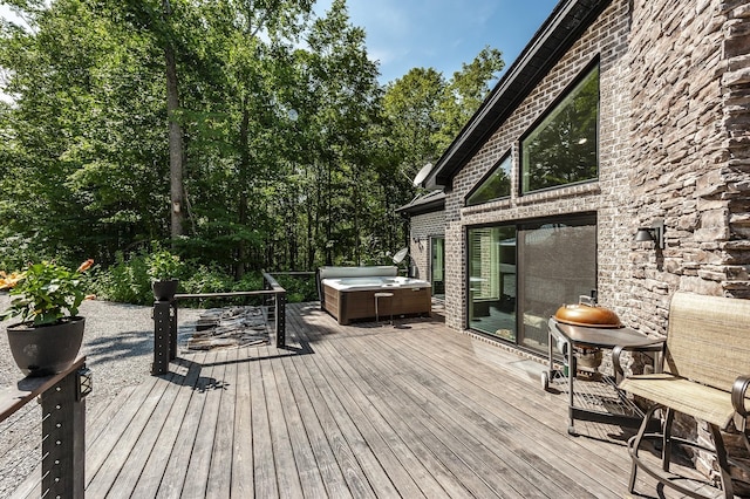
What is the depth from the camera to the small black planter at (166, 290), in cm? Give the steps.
Edges: (151, 284), (178, 284)
True size parallel to the image plane ~ 34.3 cm
Apparent size = 178 - 151 = 27 px
Focal length ~ 320 px
Distance = focal length * true size / apparent size = 320 * 34.3 / 27 = 406.5 cm
